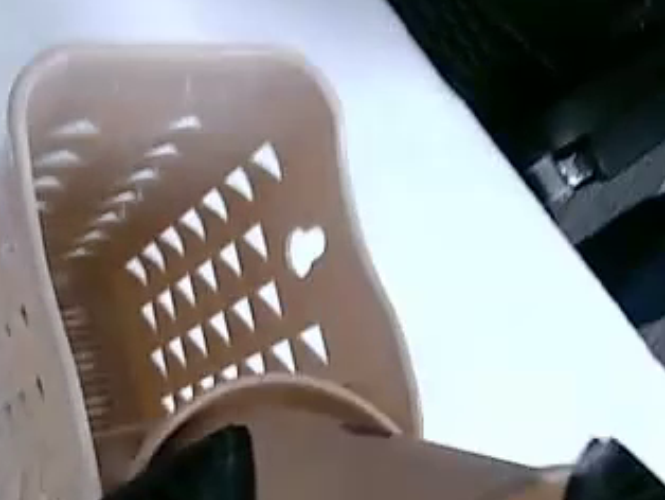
The vector from the surface at x=284, y=359 to the surface at x=121, y=94 has a length of 9cm.
The depth at the surface at x=121, y=94 is 23cm.
The distance from the camera to the surface at x=138, y=280 is 34cm.
In camera coordinates, the surface at x=284, y=359 has a depth of 28cm.
From the lens, the surface at x=248, y=393 is about 21cm away.
The camera's distance to the surface at x=558, y=401 is greater than its distance to the surface at x=214, y=70 by 21cm.
The distance between the lens and the surface at x=430, y=310 is 42cm.
